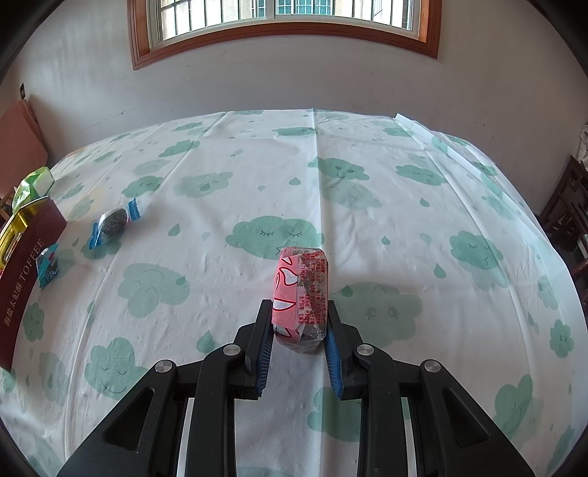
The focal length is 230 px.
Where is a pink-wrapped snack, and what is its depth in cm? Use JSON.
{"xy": [301, 290], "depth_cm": 10.4}
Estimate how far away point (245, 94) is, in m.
0.888
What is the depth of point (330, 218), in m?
0.183
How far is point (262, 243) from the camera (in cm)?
16.6
